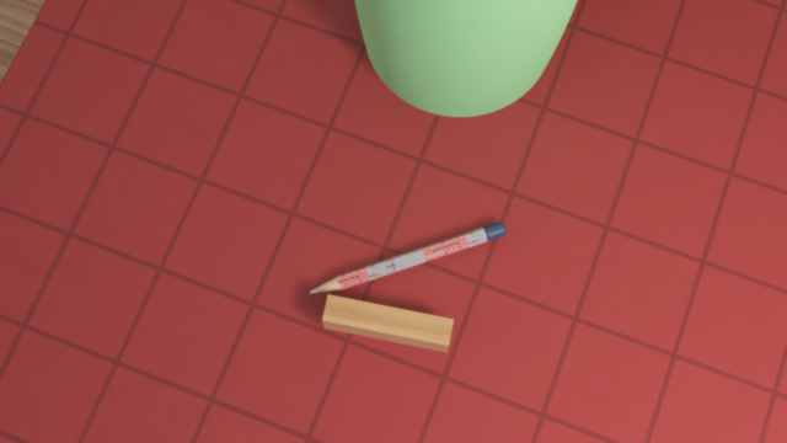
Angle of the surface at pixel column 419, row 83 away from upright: 4°
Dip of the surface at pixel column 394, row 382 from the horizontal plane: 0°
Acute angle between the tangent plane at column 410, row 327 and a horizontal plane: 0°
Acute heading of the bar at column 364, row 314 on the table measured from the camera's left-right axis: 11°
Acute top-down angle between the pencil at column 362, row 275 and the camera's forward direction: 72°
